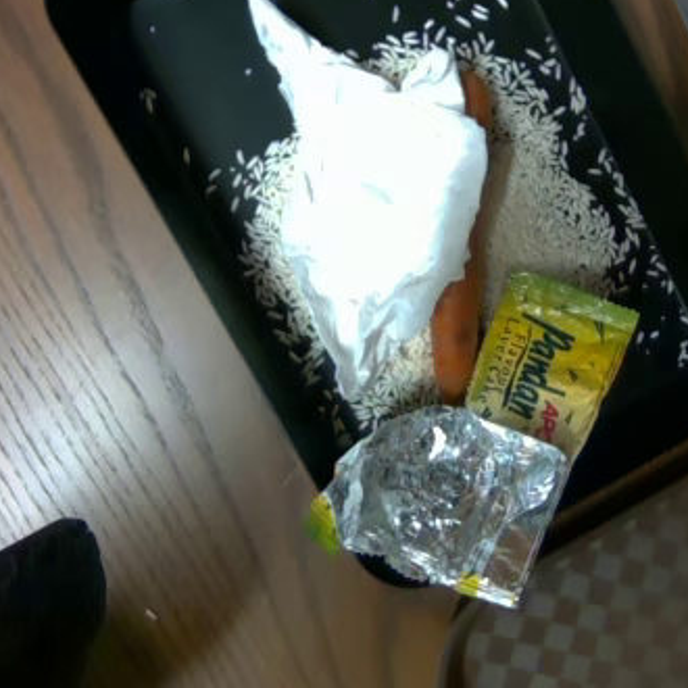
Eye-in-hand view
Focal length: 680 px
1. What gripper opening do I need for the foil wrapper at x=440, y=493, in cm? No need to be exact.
Roughly 8 centimeters.
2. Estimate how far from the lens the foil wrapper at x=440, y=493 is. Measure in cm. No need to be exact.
Roughly 26 centimeters.
